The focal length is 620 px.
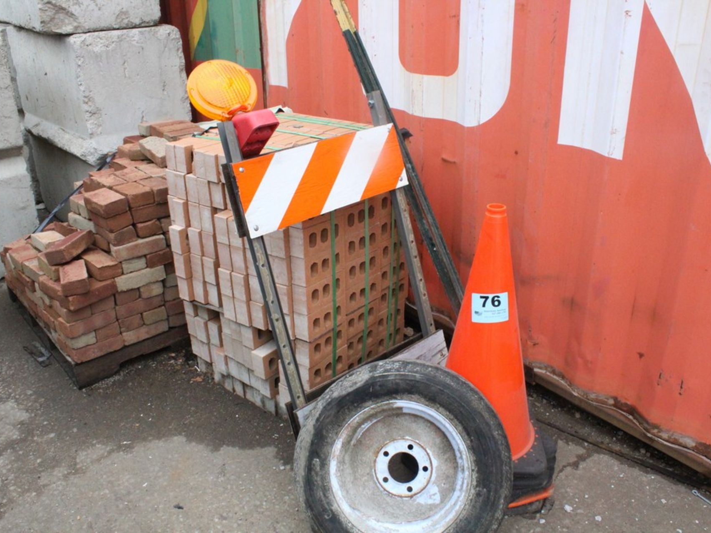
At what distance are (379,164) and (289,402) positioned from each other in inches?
49.8

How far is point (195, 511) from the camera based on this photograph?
10.2 ft

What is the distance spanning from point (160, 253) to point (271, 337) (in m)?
1.09

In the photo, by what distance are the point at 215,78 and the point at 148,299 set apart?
1.55m

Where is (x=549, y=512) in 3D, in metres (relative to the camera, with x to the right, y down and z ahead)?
(0.94, 1.19, 3.00)

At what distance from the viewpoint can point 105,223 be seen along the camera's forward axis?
4.00 m

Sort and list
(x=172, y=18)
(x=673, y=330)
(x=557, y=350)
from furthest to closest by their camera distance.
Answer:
(x=172, y=18), (x=557, y=350), (x=673, y=330)

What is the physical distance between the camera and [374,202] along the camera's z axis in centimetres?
351

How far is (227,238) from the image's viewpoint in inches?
137

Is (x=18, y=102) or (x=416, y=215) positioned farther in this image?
(x=18, y=102)

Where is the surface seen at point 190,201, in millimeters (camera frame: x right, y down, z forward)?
(-956, -379, 3619)

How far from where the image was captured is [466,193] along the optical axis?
3723mm

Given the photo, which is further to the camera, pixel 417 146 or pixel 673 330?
pixel 417 146

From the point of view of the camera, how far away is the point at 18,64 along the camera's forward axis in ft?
20.6

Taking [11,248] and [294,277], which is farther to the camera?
[11,248]

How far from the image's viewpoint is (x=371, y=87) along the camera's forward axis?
321cm

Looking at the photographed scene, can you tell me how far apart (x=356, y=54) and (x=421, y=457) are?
1992 mm

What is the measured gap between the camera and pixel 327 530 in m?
2.64

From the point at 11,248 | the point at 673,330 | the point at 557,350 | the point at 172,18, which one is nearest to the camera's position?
the point at 673,330

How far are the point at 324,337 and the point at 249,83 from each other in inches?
72.3

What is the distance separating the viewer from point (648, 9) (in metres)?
2.67

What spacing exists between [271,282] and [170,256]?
170 cm

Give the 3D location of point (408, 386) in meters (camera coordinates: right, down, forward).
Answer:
(0.23, 0.51, 2.65)
